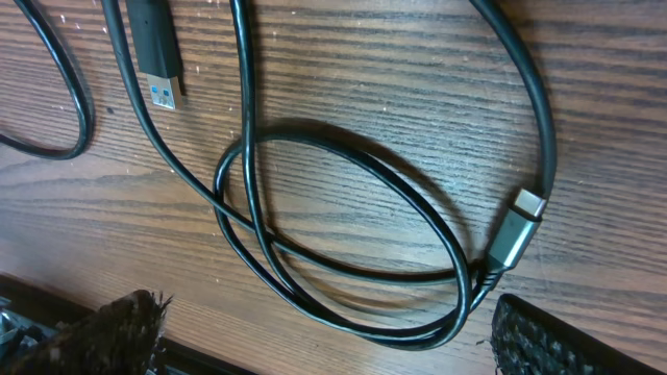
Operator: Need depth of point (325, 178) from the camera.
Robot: 13.5 centimeters
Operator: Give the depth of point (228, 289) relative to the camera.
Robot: 21.5 centimeters
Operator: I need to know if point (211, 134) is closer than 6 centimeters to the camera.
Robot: no
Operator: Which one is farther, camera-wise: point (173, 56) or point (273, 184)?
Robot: point (273, 184)
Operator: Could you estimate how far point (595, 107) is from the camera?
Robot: 8.9 centimeters
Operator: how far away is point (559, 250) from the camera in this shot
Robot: 11.8 centimeters
